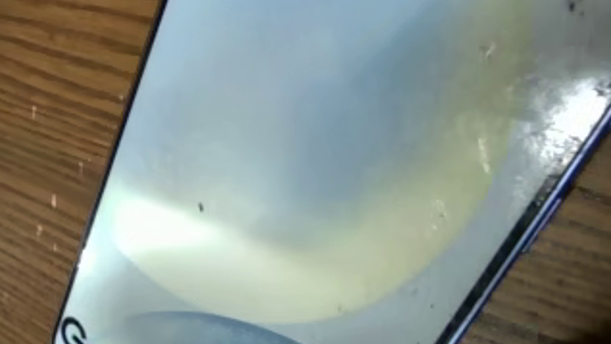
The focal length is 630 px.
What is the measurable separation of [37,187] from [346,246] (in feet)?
0.29

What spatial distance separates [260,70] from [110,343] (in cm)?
7.2

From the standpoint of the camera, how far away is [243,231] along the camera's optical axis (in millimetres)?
114

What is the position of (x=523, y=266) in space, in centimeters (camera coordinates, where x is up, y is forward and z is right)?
(-1.5, 10.1, 3.3)

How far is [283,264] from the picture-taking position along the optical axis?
0.362ft

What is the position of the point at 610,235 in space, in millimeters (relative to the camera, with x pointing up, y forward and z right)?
(-9, 95, 43)

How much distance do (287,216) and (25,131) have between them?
0.08 m

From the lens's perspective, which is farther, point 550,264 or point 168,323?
point 168,323

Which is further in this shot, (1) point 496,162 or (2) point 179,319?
(2) point 179,319

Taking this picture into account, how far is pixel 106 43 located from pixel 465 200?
0.09 metres

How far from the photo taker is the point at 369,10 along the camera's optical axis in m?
0.10

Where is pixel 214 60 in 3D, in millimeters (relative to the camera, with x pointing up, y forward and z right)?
(20, 112, -17)

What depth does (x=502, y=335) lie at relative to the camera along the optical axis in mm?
104

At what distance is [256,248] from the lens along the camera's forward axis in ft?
0.37

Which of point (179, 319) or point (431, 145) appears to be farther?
point (179, 319)

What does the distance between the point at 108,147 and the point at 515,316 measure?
3.55 inches

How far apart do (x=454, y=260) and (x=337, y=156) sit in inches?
0.94

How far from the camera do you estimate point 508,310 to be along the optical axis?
0.10m

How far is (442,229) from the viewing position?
96mm

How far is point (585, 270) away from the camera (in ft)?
0.32

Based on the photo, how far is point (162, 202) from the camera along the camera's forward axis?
122mm
